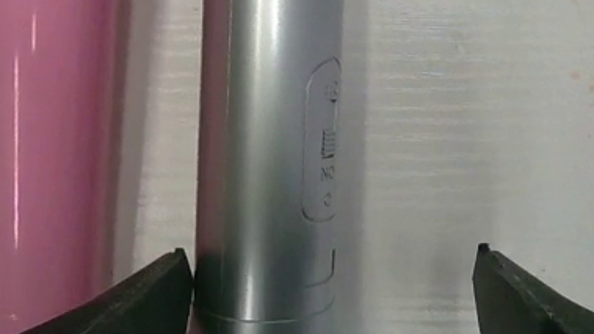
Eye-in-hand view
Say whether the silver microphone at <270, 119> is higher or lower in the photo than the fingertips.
higher
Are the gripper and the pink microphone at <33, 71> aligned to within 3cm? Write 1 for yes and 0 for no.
0
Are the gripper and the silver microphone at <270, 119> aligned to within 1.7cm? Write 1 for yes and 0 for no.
0
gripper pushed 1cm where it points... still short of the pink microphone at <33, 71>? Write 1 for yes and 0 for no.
1
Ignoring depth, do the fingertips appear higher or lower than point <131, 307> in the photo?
higher
